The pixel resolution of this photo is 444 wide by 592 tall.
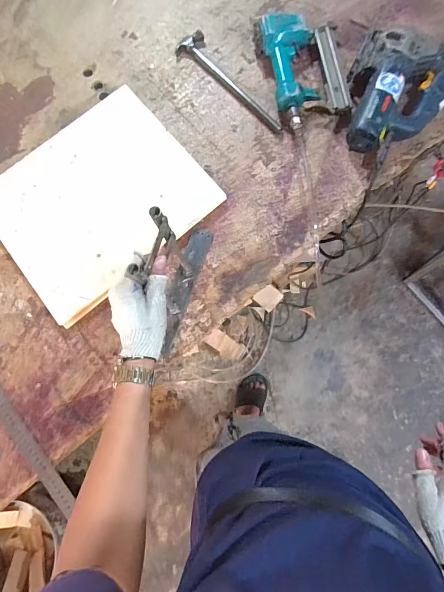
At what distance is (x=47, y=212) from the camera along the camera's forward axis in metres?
0.700

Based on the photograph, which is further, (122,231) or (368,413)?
(368,413)

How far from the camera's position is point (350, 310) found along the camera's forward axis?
4.499ft

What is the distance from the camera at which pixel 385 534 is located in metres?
0.373

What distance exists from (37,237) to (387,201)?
1130mm

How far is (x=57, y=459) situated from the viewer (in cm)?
63.4

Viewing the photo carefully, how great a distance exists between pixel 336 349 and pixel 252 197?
0.820 meters

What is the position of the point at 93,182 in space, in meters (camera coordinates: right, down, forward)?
(-0.246, -0.218, 0.712)

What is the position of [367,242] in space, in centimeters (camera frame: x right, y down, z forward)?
(51.6, -18.9, 132.0)

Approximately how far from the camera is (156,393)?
134.9cm

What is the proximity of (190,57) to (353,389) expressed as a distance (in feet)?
3.649

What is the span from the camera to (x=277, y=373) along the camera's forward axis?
4.381 feet

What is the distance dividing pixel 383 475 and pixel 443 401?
1.053 ft

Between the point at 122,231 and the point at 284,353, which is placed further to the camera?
the point at 284,353

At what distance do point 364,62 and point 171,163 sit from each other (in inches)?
15.97

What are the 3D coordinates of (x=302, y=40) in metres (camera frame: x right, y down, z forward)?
(0.159, -0.504, 0.732)

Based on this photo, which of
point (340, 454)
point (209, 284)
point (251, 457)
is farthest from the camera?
point (340, 454)

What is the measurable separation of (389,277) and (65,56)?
3.903 ft

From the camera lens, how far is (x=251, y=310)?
4.566 ft

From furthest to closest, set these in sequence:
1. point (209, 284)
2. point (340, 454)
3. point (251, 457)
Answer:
1. point (340, 454)
2. point (209, 284)
3. point (251, 457)

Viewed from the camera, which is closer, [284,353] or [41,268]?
[41,268]

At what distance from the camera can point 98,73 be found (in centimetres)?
78.3

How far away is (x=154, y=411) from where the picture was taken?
1.346 metres
